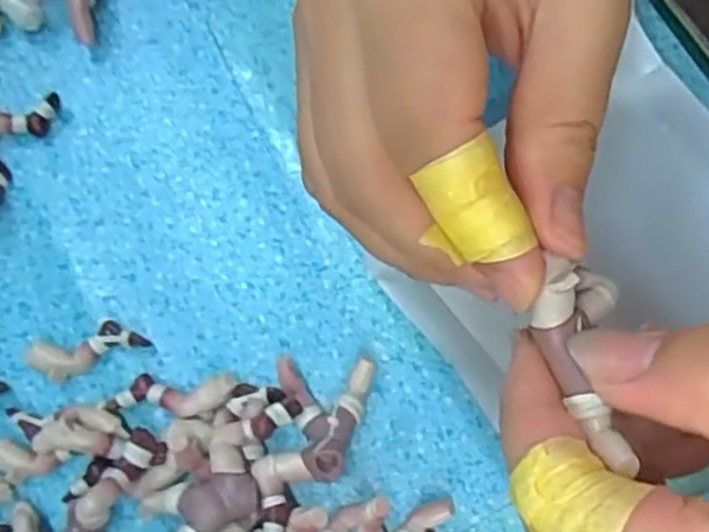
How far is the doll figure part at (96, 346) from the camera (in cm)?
23.6
